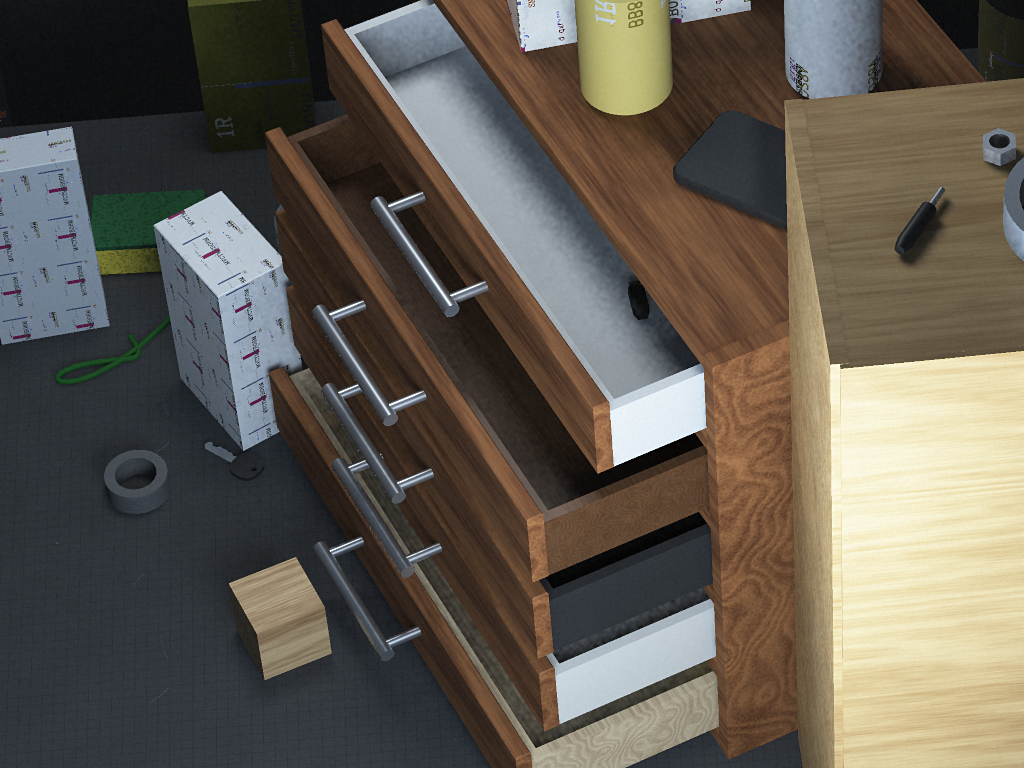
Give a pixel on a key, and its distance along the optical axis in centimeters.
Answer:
[239,462], 323.1 centimeters

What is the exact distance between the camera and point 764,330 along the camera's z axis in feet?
8.948

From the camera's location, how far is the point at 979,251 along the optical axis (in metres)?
2.465

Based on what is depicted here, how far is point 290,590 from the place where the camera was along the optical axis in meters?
3.076

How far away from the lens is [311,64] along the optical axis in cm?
379.9

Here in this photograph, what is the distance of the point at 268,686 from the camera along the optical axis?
10.122ft

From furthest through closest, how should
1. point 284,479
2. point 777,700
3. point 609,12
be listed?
1. point 284,479
2. point 777,700
3. point 609,12

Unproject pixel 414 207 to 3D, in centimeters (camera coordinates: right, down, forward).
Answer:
(-6.8, -12.3, 292.9)

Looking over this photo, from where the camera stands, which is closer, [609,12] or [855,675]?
[855,675]

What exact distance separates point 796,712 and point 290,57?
73.3 centimetres

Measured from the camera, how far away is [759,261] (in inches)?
109.06

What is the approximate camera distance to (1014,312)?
243.0 cm

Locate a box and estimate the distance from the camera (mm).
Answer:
(227,314), 3134 mm

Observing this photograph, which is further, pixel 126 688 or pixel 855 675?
pixel 126 688

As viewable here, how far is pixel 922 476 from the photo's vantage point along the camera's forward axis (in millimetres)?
2483

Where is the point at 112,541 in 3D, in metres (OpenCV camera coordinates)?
(-0.302, 0.119, 3.189)

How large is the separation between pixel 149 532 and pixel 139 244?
0.276 m

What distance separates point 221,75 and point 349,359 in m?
0.567

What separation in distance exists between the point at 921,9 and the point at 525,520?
1.554ft
